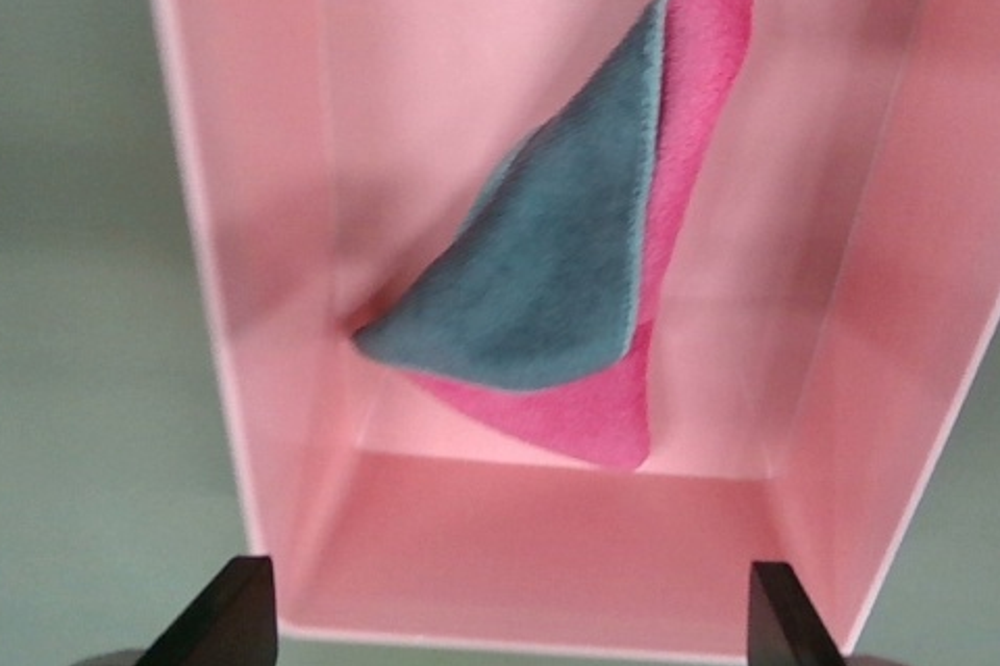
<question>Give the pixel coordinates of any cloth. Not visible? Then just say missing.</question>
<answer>(569, 273)</answer>
